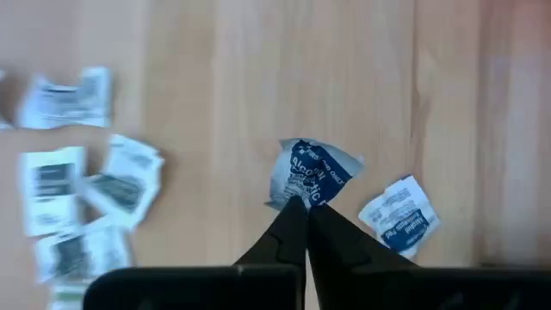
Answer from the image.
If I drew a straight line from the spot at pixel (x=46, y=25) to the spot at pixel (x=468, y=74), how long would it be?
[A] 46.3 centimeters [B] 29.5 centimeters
B

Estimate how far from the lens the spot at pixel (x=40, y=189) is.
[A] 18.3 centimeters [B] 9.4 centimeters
A

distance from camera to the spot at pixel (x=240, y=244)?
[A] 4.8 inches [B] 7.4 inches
B

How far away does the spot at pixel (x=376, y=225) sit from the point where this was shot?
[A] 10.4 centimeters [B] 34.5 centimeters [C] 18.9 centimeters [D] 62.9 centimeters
C

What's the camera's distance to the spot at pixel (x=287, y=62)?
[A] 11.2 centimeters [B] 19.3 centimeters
B

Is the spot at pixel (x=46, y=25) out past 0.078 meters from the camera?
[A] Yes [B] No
A

